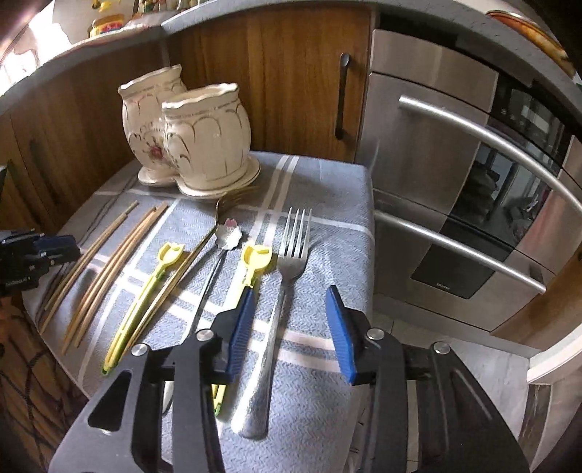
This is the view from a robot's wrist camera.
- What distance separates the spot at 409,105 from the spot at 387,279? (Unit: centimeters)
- roughly 43.7 centimetres
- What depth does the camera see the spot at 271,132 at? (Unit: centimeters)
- roughly 42.0 centimetres
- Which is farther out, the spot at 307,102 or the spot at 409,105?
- the spot at 307,102
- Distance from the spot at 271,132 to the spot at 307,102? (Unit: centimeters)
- roughly 10.7 centimetres
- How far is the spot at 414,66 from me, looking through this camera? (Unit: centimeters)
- roughly 21.4 centimetres
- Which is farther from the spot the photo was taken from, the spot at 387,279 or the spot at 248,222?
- the spot at 387,279
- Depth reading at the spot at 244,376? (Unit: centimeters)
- roughly 12.2 centimetres
